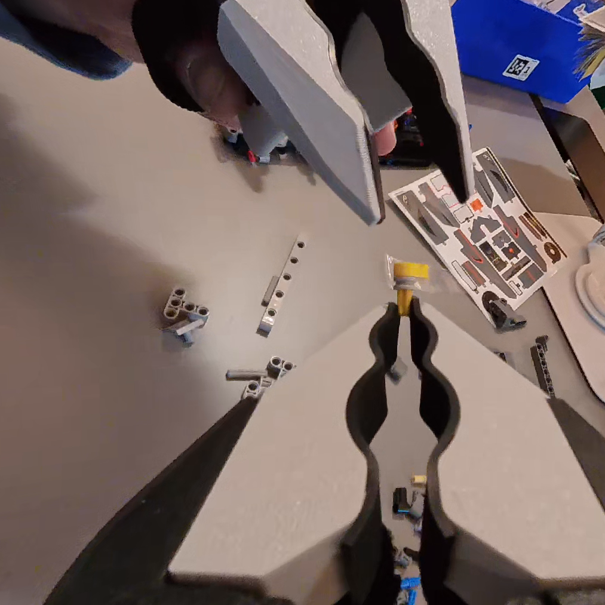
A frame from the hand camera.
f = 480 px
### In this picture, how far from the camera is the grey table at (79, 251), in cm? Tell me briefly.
Seen from the camera, the grey table at (79, 251) lies at a depth of 31.8 cm.

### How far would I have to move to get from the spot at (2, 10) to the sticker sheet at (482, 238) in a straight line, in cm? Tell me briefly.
The Euclidean distance from the spot at (2, 10) to the sticker sheet at (482, 238) measures 36.0 cm.

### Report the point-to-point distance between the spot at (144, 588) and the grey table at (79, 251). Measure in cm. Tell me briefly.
The spot at (144, 588) and the grey table at (79, 251) are 28.0 cm apart.

